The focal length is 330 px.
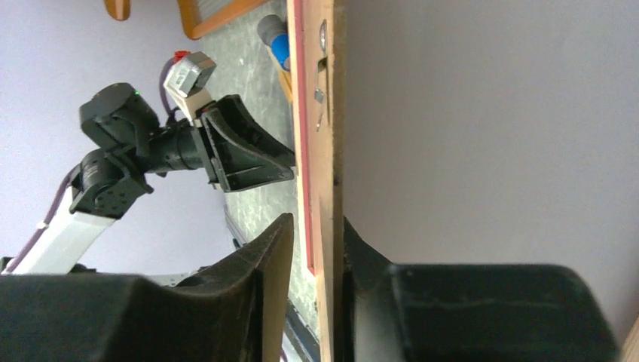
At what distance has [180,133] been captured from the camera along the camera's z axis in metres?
0.391

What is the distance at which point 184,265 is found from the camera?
3.216 ft

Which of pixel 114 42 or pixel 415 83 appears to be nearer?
pixel 415 83

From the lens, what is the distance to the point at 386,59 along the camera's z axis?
25.5 centimetres

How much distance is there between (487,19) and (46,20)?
0.839 metres

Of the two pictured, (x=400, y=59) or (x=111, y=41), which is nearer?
(x=400, y=59)

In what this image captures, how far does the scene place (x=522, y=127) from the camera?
0.578 feet

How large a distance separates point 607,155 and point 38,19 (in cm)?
91.4

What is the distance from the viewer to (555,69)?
0.156 m

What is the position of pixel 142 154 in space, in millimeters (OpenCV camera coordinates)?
(-220, -30, 392)

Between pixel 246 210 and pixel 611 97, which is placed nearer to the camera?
pixel 611 97

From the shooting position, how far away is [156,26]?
75.4 cm

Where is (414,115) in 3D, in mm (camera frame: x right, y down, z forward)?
(66, -47, 242)

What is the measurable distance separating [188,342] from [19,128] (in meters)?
0.897

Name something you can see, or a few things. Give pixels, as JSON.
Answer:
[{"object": "small metal clips", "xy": [322, 34]}]

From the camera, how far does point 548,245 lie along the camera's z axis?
179 millimetres

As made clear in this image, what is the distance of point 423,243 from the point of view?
26.7cm

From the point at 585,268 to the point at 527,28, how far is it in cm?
12.6
